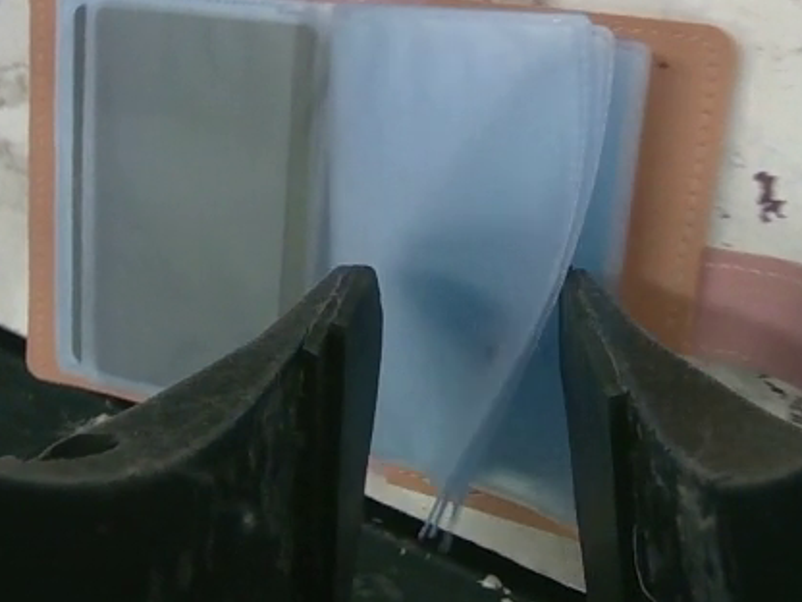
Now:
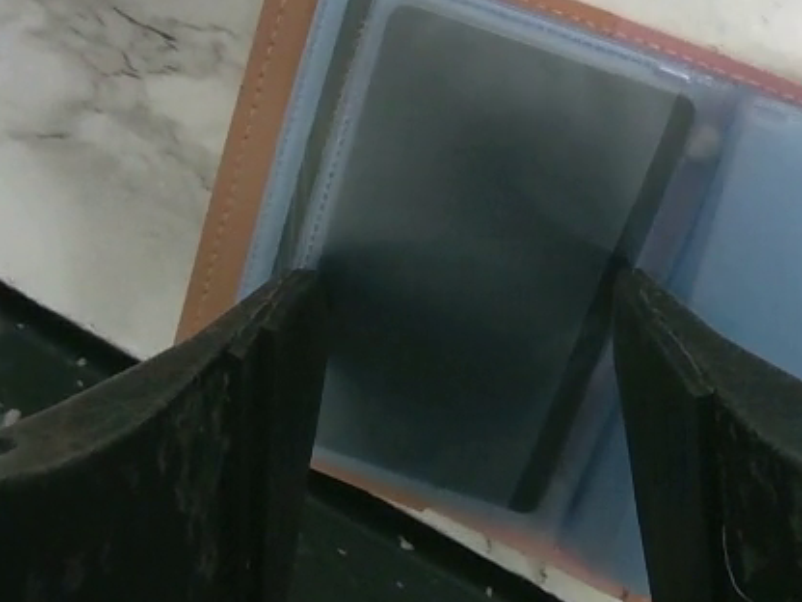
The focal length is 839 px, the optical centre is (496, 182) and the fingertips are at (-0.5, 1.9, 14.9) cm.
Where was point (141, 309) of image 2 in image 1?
[16, 294]
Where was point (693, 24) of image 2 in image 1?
out of view
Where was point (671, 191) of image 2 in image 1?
[316, 102]
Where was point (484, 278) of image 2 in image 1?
[215, 207]
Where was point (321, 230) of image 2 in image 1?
[92, 198]
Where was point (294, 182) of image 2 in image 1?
[70, 166]
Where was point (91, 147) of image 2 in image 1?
out of view
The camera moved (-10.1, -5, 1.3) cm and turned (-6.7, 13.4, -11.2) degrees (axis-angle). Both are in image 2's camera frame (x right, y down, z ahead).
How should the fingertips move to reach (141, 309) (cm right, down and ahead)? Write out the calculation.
In image 1: (16, 294)
Lens distortion: small
With the camera's turn undone = (16, 294) rotated by (6.7, -13.4, 11.2) degrees = (-294, 73)
Disparity in x = -294 - 141 = -435 px
Pixels from centre = -294 - 496 = -790 px
Depth = (focal length · move right - pixels from centre · move ahead) / disparity = (839 · (-10.1) - (-790) · 1.3) / (-435) = (-8473.9 - (-1027)) / (-435) = -7446.9 / (-435) = 17.1 cm
Right of the camera = (x - centre x) · depth / focal length = (141 - 496) · 17.1 / 839 = -7.2 cm
Down from the camera = (y - centre y) · depth / focal length = (309 - 182) · 17.1 / 839 = 2.6 cm
Offset = (right, down, depth) - fingertips = (-7.2, 2.6, 17.1) - (-0.5, 1.9, 14.9) = (-6.7, 0.7, 2.2) cm
Would the fingertips close on that exact spot? no
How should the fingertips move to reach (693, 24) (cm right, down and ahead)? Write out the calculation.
In image 1: out of view, so can't triangulate
Depth ≈ 14.4 cm
Right of the camera = (x - centre x) · depth / focal length = (693 - 496) · 14.4 / 839 = 3.4 cm
Down from the camera = (y - centre y) · depth / focal length = (24 - 182) · 14.4 / 839 = -2.7 cm
Offset = (right, down, depth) - fingertips = (3.4, -2.7, 14.4) - (-0.5, 1.9, 14.9) = (3.9, -4.6, -0.5) cm
Would the fingertips close on that exact spot? no
